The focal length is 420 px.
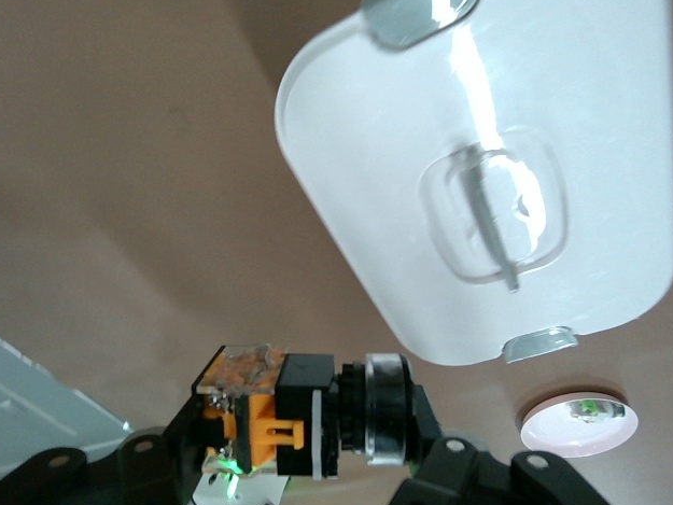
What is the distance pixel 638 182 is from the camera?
284 mm

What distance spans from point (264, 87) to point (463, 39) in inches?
9.05

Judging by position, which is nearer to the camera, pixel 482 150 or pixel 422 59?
pixel 422 59

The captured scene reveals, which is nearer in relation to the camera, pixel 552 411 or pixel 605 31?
pixel 605 31

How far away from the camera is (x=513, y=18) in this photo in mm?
231

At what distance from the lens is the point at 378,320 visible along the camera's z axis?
597 mm

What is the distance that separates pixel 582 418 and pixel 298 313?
1.602 feet

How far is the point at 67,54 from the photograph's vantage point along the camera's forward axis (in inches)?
15.97

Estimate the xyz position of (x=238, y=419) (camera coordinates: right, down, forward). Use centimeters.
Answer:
(-2.8, 4.9, 12.0)

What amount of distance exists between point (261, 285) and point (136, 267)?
0.172 metres

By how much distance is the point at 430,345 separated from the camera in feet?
1.299

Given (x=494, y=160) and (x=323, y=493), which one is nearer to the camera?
(x=494, y=160)

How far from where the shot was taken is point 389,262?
0.341 m

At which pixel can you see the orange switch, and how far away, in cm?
(298, 436), 11.9 cm

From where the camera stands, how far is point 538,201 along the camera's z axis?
0.302 meters

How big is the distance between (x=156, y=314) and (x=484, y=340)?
468 mm

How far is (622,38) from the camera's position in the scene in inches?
9.19

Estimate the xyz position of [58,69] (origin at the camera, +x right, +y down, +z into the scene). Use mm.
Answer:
(-277, -182, 415)
